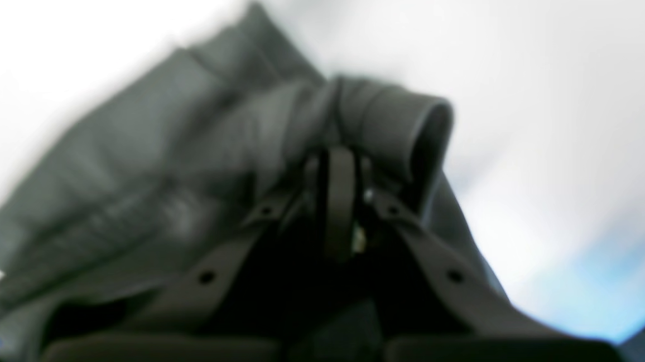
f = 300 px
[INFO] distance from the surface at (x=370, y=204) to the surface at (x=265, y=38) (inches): 3.5
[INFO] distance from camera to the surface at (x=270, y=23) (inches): 5.1
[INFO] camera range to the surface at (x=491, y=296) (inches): 2.4
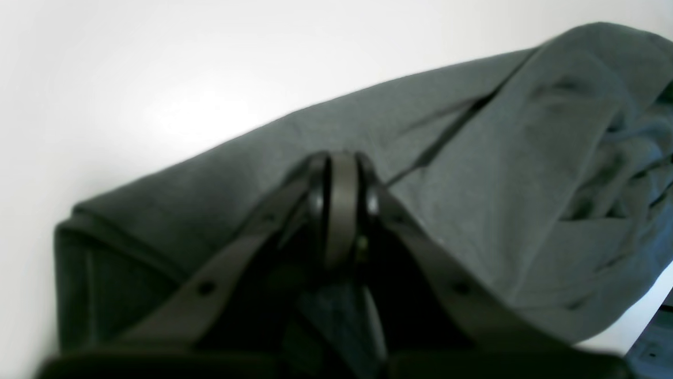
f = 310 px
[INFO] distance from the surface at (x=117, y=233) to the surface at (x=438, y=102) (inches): 5.5
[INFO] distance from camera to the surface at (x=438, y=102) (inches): 5.9
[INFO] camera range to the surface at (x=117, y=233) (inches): 3.8
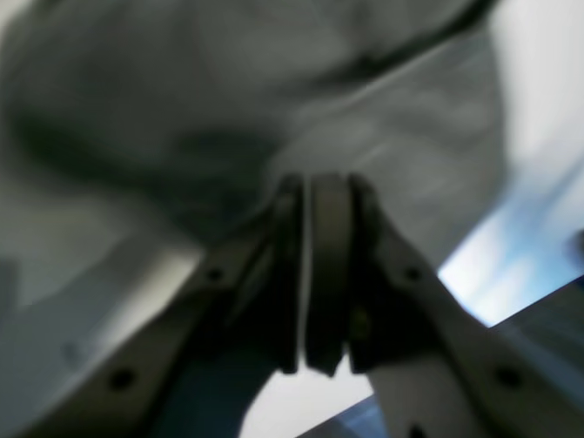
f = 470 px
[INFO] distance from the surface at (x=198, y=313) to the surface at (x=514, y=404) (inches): 2.0
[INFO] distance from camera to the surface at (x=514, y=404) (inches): 2.3
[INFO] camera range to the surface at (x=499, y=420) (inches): 2.2
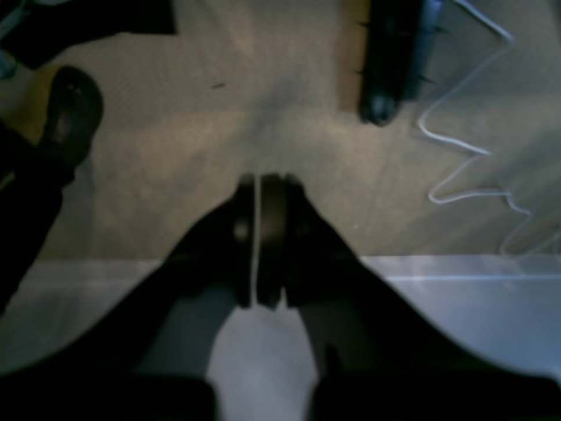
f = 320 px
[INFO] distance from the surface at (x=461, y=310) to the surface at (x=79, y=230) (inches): 51.3
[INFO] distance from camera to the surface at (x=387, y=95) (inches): 27.2
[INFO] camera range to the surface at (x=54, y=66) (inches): 26.4
